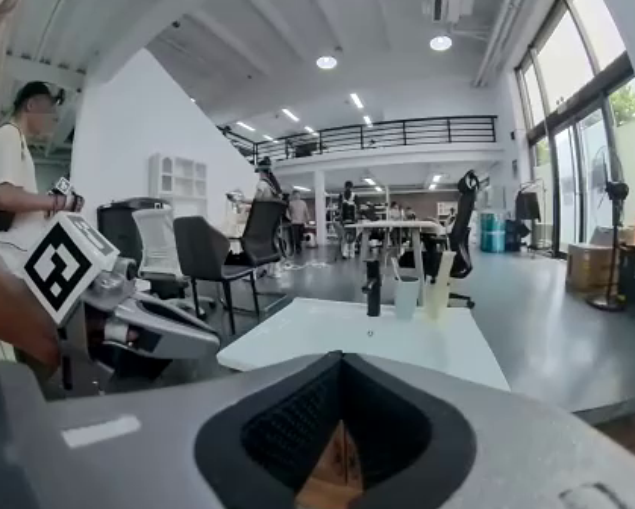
[request] At what distance from the camera does the point at (314, 114) appear, in metres? Use a full sentence.
[reply] The distance from the camera to the point at (314, 114) is 6.39 m.
[request] What distance is the point at (340, 44) from the camera at, in metres? Use a full sentence.
[reply] The picture puts the point at (340, 44) at a depth of 4.79 m.
[request] What's the range from the camera to the point at (446, 100), in metres? Use a full sentence.
[reply] The depth at the point at (446, 100) is 5.02 m.
[request] Guess how far the point at (520, 109) is from the lens. (Unit: metres) Use a full sentence.
[reply] The depth at the point at (520, 109) is 3.49 m.
[request] How far back is the point at (399, 112) relative to the point at (365, 243), as seen by the camera, in metres? Use a full sentence.
[reply] The additional distance from the camera to the point at (399, 112), beyond the point at (365, 243), is 4.13 m.
[request] Estimate the camera's range to the point at (231, 81). (Unit: metres) Use a full sentence.
[reply] Looking through the camera, the point at (231, 81) is about 6.25 m away.
[request] Not the pixel distance, the real one: how far is the point at (365, 243) from the point at (399, 112), in metres? Use a full sentence.
[reply] As the crow flies, the point at (365, 243) to the point at (399, 112) is 6.08 m.
